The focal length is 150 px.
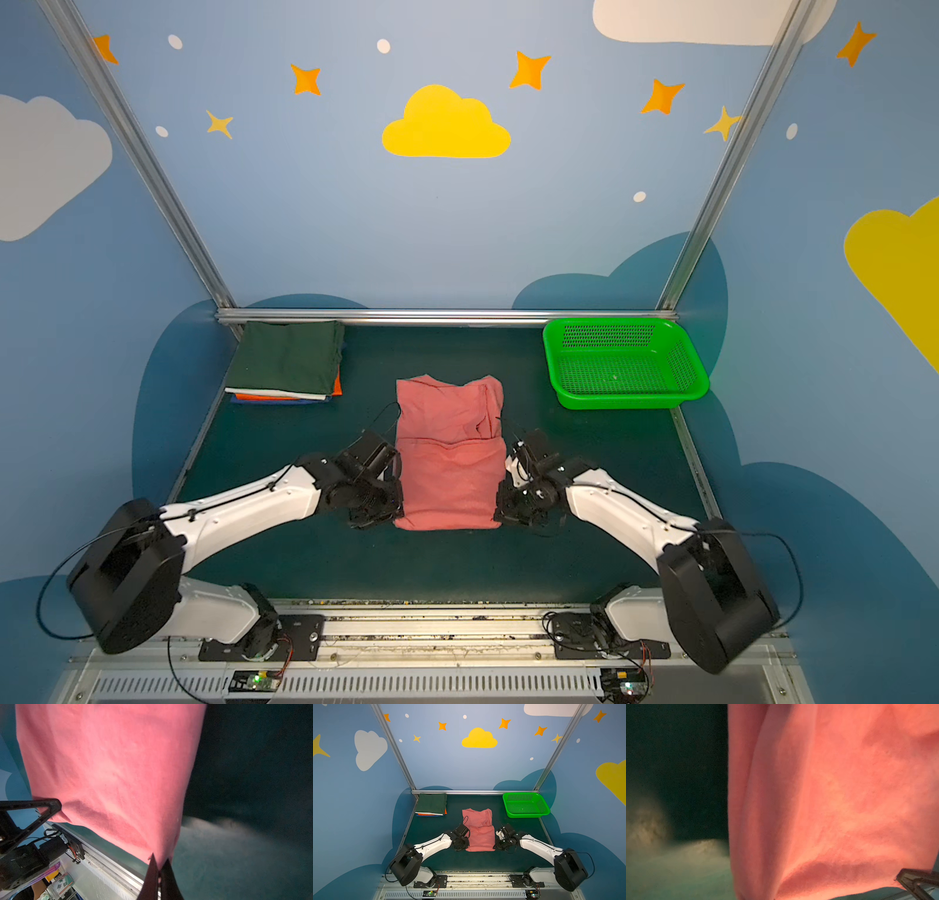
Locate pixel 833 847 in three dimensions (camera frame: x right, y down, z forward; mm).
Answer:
(44, 38, 141)

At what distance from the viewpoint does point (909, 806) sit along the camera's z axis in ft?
0.572

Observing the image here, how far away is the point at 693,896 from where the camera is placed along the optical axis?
12.1 centimetres

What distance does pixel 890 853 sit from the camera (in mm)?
183

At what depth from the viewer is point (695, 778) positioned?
0.293 ft

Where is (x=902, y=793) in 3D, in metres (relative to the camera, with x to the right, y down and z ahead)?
(0.110, -0.007, 0.160)

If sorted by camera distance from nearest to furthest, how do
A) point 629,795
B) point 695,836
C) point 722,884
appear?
point 629,795 → point 695,836 → point 722,884

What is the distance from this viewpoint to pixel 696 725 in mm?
80

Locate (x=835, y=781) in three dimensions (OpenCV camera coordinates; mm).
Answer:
(37, -14, 116)

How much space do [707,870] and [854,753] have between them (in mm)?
143

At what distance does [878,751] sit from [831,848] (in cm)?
8.1

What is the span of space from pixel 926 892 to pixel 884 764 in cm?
14.3

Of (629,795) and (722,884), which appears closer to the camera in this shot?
(629,795)

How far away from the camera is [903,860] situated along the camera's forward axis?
0.195m

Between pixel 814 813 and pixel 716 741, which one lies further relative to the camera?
pixel 814 813

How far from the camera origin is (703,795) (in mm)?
96

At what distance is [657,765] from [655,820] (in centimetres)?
3.4

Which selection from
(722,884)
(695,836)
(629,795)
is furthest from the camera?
(722,884)

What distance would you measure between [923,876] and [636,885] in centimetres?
25.7

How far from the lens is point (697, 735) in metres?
0.082

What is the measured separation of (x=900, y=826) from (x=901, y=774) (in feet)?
0.199

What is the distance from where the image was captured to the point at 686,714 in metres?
0.076
